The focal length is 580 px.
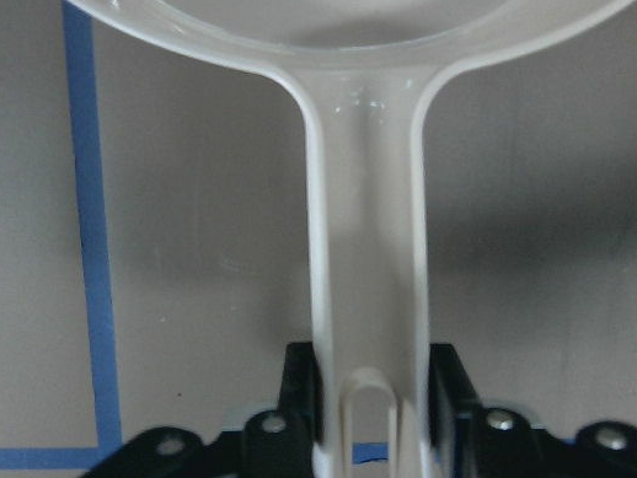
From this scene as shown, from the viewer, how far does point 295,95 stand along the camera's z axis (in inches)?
6.30

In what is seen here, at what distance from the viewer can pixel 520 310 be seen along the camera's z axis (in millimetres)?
233

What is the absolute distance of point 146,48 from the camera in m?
0.207

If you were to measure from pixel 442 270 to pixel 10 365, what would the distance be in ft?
0.575

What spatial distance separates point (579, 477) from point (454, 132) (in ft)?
0.503

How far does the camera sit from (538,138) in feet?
0.716

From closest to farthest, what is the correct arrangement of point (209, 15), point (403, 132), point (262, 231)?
point (403, 132) < point (209, 15) < point (262, 231)

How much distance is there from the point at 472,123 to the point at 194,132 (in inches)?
4.10

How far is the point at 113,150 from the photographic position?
21.4 cm

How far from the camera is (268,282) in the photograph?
22.7cm

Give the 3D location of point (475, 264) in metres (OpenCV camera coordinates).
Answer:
(0.062, 0.010, 0.228)

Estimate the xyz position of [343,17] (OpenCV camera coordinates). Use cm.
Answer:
(0.9, -7.7, 20.0)

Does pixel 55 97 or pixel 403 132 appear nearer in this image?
pixel 403 132

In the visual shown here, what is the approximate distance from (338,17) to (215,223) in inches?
3.45

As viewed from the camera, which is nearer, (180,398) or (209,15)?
(209,15)

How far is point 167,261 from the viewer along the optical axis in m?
0.224

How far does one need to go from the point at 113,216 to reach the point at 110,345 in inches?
2.06

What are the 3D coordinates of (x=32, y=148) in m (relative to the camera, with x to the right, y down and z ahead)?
(-0.105, -0.033, 0.213)

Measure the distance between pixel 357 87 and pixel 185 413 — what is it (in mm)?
152

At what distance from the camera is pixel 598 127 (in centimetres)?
21.8

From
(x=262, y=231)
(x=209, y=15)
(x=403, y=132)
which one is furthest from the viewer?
(x=262, y=231)

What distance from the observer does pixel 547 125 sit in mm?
217

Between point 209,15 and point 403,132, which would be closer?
point 403,132
